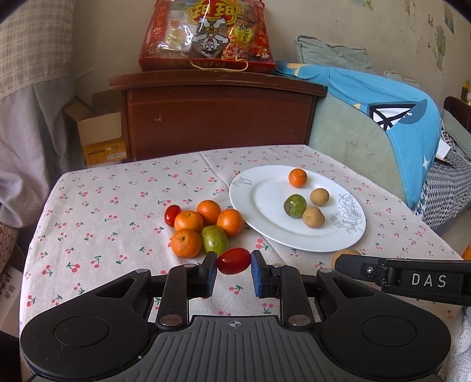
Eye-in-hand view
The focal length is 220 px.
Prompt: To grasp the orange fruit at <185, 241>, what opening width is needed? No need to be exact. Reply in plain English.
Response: The breadth of the orange fruit at <185, 241> is about 31 millimeters.

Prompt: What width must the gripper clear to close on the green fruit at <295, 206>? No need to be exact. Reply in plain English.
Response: The estimated width of the green fruit at <295, 206> is 28 millimeters.

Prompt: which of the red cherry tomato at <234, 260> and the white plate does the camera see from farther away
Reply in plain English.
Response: Comparing how far the red cherry tomato at <234, 260> and the white plate are from the camera, the farther is the white plate.

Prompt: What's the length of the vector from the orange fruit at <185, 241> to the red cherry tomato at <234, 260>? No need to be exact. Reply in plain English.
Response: The orange fruit at <185, 241> and the red cherry tomato at <234, 260> are 82 millimeters apart.

